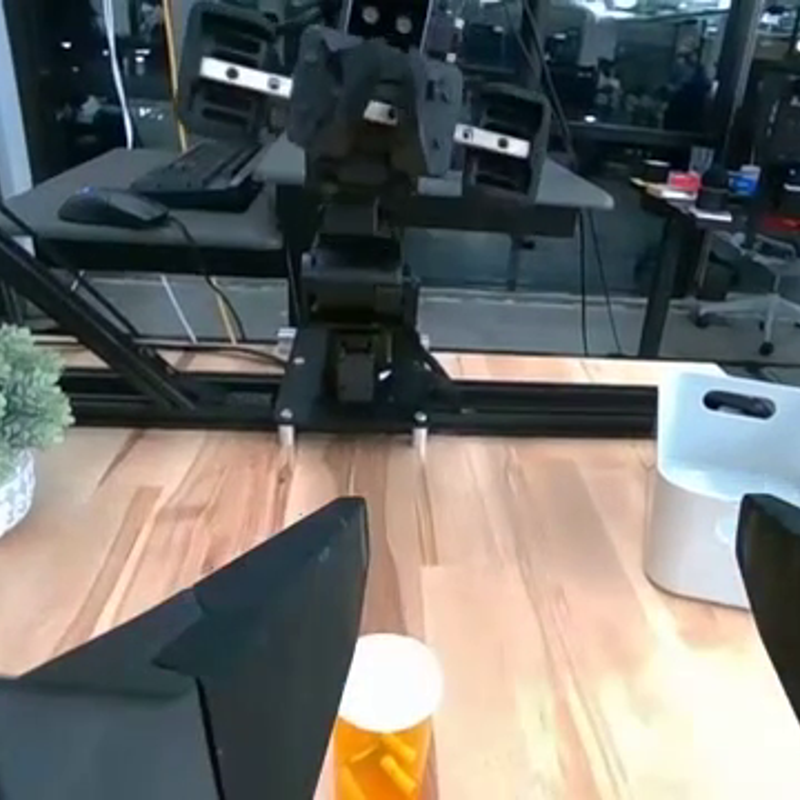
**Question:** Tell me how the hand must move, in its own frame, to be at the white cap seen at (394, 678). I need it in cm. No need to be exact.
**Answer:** left by 5 cm, down by 15 cm and forward by 14 cm

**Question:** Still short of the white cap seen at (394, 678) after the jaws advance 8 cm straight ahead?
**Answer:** yes

